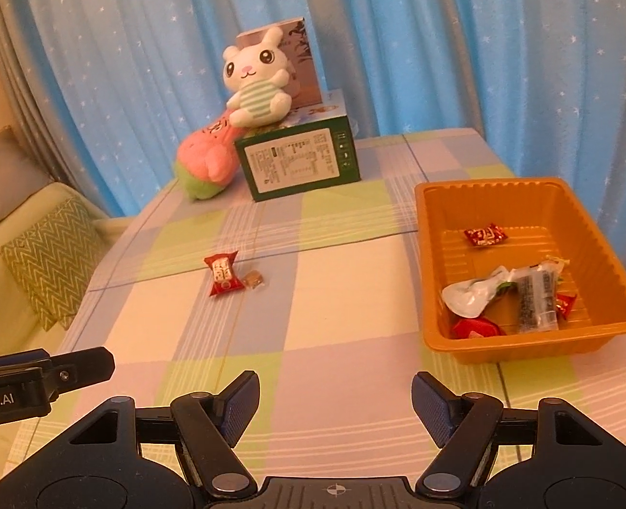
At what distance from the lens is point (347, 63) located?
2.482ft

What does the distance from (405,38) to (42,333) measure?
1598 millimetres

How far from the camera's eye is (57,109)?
1.17 m

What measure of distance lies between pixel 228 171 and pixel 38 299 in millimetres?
1050

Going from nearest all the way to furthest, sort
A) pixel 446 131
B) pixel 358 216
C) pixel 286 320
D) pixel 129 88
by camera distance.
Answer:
1. pixel 286 320
2. pixel 358 216
3. pixel 446 131
4. pixel 129 88

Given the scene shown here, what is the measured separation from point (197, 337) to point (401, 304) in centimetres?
25.6

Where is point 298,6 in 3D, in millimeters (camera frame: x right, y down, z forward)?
(-48, -635, 767)

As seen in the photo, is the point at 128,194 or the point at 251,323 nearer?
the point at 251,323

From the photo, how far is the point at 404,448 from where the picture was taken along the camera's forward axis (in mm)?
267

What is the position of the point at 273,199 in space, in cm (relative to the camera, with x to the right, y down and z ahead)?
(-7.4, -10.5, 67.4)

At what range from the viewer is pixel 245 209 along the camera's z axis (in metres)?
0.67

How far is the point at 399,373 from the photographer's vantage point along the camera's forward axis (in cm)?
32.9

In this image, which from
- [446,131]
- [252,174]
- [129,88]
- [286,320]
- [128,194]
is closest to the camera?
[286,320]

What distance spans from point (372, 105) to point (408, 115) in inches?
4.90

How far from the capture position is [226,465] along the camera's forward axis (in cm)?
5.9

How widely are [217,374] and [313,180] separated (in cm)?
39.6

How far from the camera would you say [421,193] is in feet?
1.48

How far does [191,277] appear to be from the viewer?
1.790ft

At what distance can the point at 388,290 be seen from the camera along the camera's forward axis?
0.42 metres

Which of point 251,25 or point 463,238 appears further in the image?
point 251,25

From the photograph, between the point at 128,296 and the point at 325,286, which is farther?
the point at 128,296

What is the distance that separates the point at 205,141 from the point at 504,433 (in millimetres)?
754

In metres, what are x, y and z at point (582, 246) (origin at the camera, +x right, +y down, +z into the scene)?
(0.313, -0.018, 0.338)
